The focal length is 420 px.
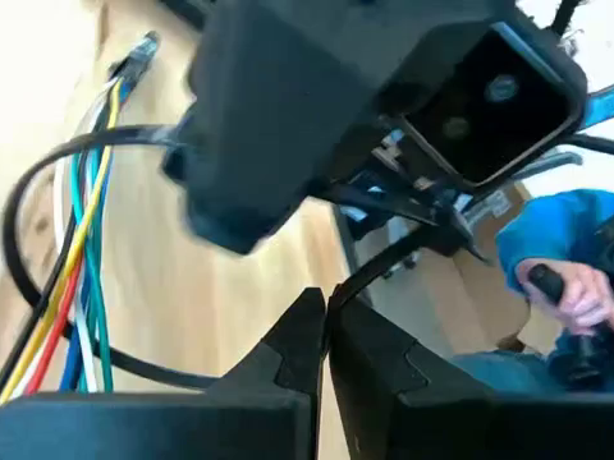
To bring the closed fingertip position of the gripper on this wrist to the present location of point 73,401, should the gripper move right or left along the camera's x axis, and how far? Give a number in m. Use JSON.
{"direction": "left", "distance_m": 0.023}

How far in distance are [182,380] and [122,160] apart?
0.118m

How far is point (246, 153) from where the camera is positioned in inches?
2.54

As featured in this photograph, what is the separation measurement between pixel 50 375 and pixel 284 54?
13.2 centimetres

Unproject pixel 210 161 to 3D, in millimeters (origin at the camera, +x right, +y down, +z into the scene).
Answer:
(-15, -11, 64)

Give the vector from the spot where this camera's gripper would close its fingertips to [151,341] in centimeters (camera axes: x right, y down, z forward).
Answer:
(-7.0, 2.8, 6.2)

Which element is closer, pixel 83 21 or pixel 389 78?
pixel 389 78

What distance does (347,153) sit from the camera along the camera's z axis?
0.130 metres

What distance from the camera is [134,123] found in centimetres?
23.8

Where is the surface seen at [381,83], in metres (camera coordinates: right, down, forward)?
(0.014, -0.028, 0.079)

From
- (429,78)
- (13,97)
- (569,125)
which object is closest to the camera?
(429,78)

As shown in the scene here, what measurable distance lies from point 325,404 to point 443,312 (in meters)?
2.129

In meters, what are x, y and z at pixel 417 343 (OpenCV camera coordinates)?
(0.019, 0.020, 0.074)

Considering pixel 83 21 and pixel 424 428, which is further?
pixel 83 21

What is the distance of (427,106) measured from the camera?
151mm

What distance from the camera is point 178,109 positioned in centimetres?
27.8

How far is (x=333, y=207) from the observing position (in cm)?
38.7

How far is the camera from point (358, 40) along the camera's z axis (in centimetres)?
8.0

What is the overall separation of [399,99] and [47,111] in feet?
0.553

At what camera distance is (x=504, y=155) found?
0.147 meters

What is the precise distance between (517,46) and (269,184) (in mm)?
108

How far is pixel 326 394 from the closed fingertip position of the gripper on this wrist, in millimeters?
150

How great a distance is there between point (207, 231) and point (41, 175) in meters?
0.148

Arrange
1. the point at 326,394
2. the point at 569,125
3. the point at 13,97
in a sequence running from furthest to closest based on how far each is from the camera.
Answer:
1. the point at 326,394
2. the point at 13,97
3. the point at 569,125

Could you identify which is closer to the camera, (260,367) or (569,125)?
(260,367)

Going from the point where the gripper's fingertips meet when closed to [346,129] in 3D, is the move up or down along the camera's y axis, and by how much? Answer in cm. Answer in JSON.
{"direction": "up", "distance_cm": 3.8}

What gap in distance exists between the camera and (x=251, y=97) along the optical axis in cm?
6.7
